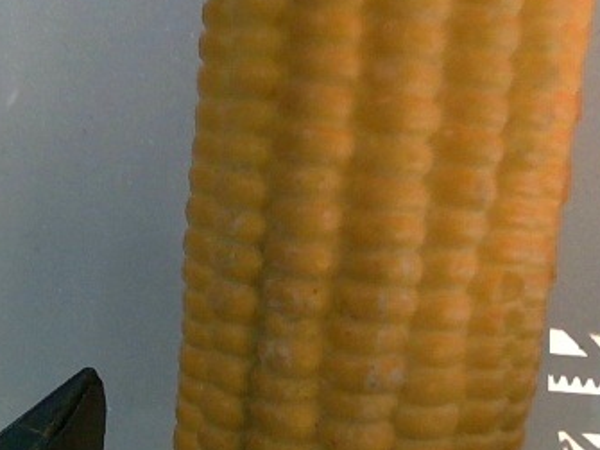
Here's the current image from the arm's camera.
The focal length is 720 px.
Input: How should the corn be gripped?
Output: Close gently around the sides of the cob with even pressure so the kernels aren't crushed.
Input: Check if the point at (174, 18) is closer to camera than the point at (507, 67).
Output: No.
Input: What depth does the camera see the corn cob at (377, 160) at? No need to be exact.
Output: 3 in.
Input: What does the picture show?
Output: A close-up of a yellow-orange corn cob against a grey background, with a dark gripper tip at the lower left.
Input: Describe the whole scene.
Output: A yellow-orange corn cob with neat rows of kernels stands out against a plain grey background, running from the top edge to the bottom. A dark, pointed gripper tip pokes in at the lower left. White printed markings, including a jagged shape, are visible at the lower right.
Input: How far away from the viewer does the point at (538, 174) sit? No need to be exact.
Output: 3 in.
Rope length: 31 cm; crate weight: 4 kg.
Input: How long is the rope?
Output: 31 cm
